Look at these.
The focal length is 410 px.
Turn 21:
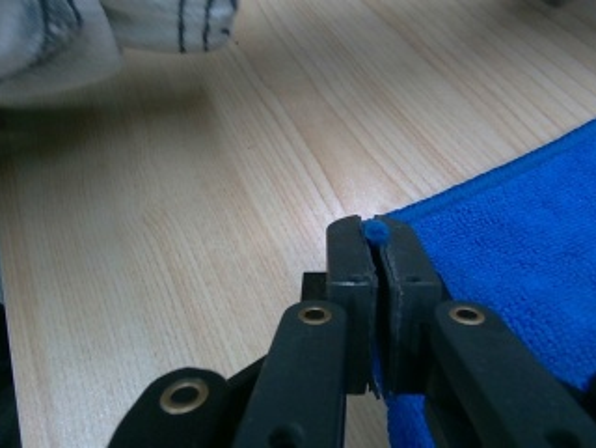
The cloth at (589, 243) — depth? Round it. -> Around 4 in
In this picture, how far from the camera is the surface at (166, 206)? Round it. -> Around 6 in
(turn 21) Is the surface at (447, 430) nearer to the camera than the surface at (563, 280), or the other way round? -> The surface at (447, 430)
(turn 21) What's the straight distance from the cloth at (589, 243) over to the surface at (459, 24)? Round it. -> Around 5 in
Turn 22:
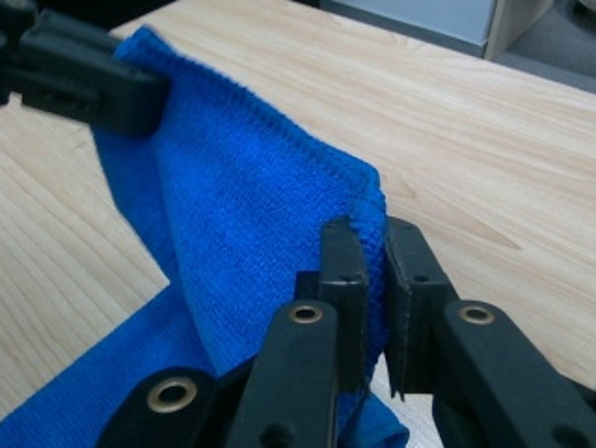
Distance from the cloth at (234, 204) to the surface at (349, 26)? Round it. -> Around 15 in
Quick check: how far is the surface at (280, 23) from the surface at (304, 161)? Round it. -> Around 16 in
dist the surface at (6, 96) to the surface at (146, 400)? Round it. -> Around 4 in
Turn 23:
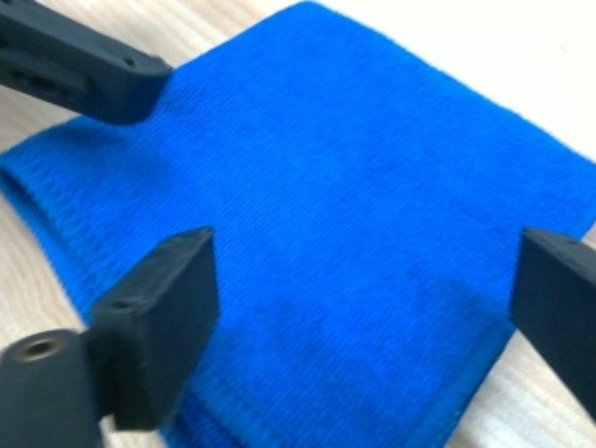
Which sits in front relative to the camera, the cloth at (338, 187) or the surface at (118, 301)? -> The surface at (118, 301)
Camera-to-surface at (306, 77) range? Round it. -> Around 6 in
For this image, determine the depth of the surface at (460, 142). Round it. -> Around 5 in
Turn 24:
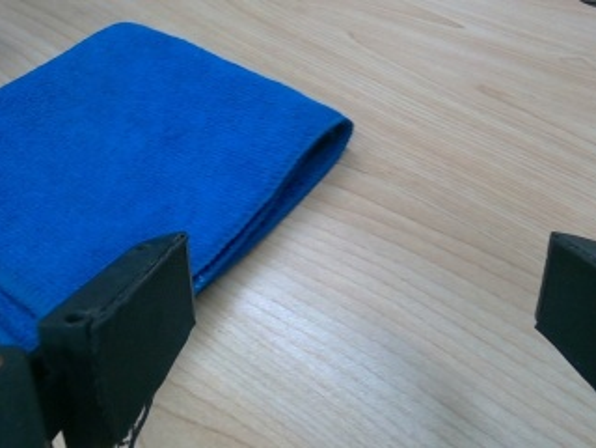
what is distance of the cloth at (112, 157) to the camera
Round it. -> Around 7 in
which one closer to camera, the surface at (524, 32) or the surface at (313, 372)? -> The surface at (313, 372)
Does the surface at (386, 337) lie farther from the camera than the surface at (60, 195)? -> No
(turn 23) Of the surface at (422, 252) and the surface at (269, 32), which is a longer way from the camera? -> The surface at (269, 32)
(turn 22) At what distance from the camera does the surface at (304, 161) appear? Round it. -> Around 4 in
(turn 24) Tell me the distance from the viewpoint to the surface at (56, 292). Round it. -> Around 6 in
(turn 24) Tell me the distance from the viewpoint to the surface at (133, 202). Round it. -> Around 7 in
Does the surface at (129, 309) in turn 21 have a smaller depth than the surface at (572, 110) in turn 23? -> Yes
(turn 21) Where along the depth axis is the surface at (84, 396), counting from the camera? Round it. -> Around 5 in
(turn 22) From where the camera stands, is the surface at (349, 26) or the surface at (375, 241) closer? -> The surface at (375, 241)
